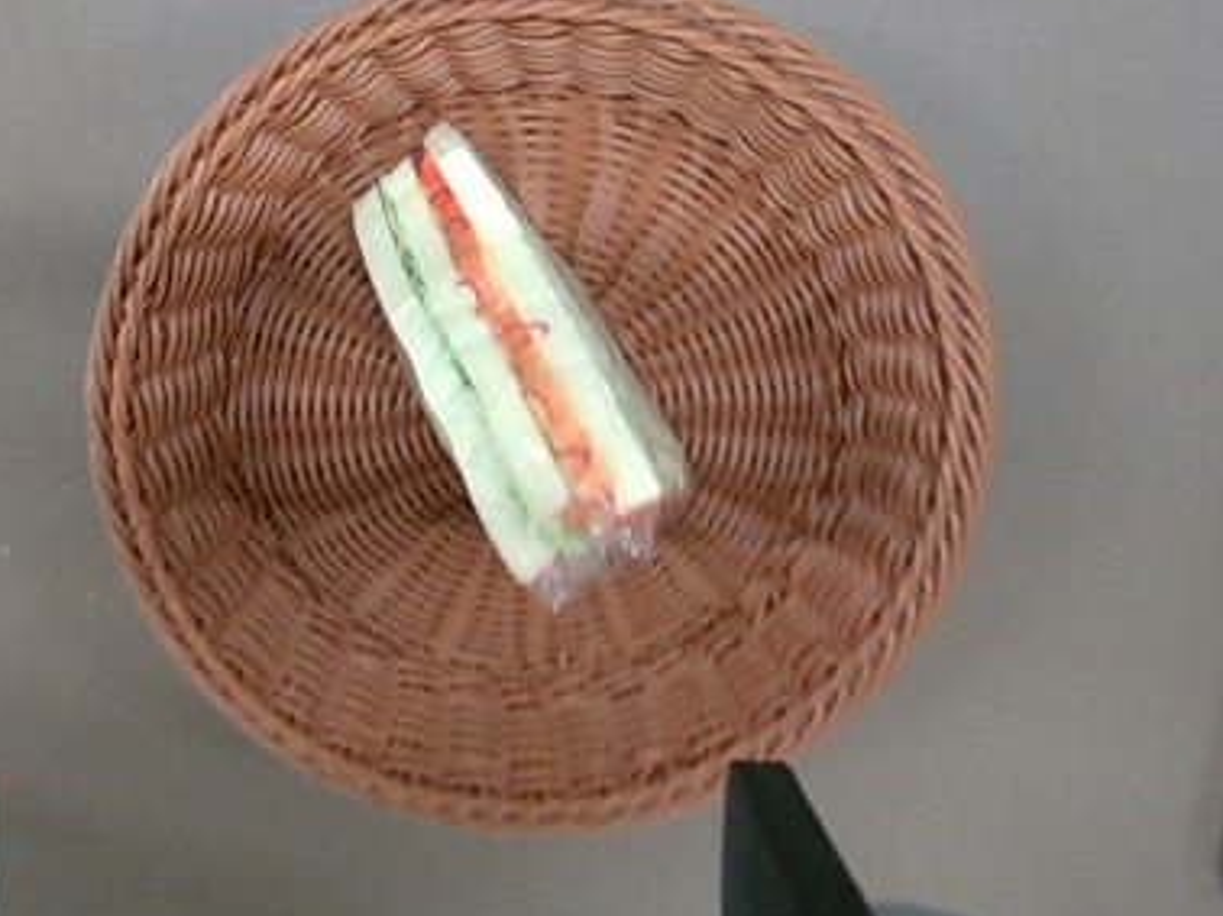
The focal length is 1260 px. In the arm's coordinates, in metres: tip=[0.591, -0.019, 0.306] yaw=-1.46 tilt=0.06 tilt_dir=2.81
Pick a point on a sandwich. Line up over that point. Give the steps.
Sandwich: at (512, 373)
Spot straight below the gripper: (430, 401)
Error right in the image ≈ 0.024 m
Error up in the image ≈ 0.009 m
Image right, in the arm's axes = (cos(yaw), sin(yaw)) = (cos(-1.46), sin(-1.46)) = (0.111, -0.994)
Image up, in the arm's axes = (-sin(yaw), cos(yaw)) = (0.994, 0.111)
Move = error right × image right + error up × image up = 0.024 × (0.111, -0.994) + 0.009 × (0.994, 0.111) = (0.012, -0.023) m
Target = tip + move = (0.591, -0.019) + (0.012, -0.023) = (0.603, -0.042) m
Length of the move = √(0.012² + (-0.023)²) = 0.026 m
Lined up to begin with (within 0.02 m)? 0.026 ≥ 0.02, so no
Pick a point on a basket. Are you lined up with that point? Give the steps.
Basket: at (804, 234)
Spot straight below the gripper: (430, 401)
Error right in the image ≈ 0.126 m
Error up in the image ≈ 0.038 m
Image right, in the arm's axes = (cos(yaw), sin(yaw)) = (cos(-1.46), sin(-1.46)) = (0.111, -0.994)
Image up, in the arm's axes = (-sin(yaw), cos(yaw)) = (0.994, 0.111)
Move = error right × image right + error up × image up = 0.126 × (0.111, -0.994) + 0.038 × (0.994, 0.111) = (0.052, -0.121) m
Target = tip + move = (0.591, -0.019) + (0.052, -0.121) = (0.643, -0.140) m
Length of the move = √(0.052² + (-0.121)²) = 0.132 m
Lined up (within 0.02 m)? 0.132 ≥ 0.02, so no
